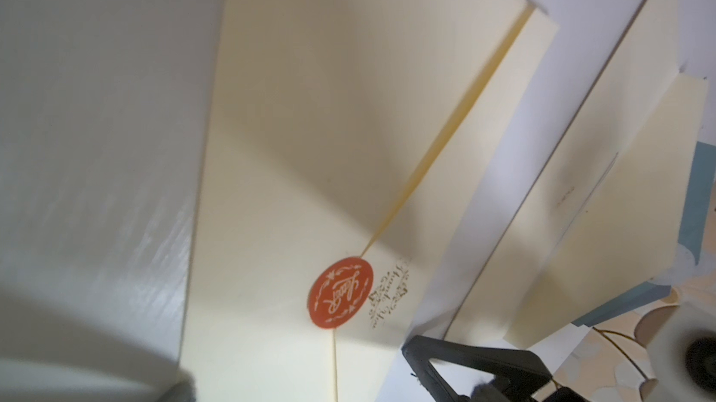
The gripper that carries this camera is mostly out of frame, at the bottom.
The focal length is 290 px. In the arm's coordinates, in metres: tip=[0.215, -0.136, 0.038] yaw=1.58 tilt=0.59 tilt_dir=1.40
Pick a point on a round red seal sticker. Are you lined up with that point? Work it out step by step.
Round red seal sticker: at (341, 290)
Going straight down, the gripper lands at: (295, 340)
Gap right in the picture ≈ 0.021 m
Gap up in the picture ≈ 0.016 m
Picture right, in the arm's axes = (cos(yaw), sin(yaw)) = (cos(1.58), sin(1.58)) = (-0.009, 1.000)
Picture up, in the arm's axes = (-sin(yaw), cos(yaw)) = (-1.000, -0.009)
Move = gap right × picture right + gap up × picture up = 0.021 × (-0.009, 1.000) + 0.016 × (-1.000, -0.009) = (-0.016, 0.021) m
Target = tip + move = (0.215, -0.136) + (-0.016, 0.021) = (0.199, -0.115) m
Distance to move = √((-0.016)² + 0.021²) = 0.026 m
Lined up (within 0.02 m)? 0.026 ≥ 0.02, so no
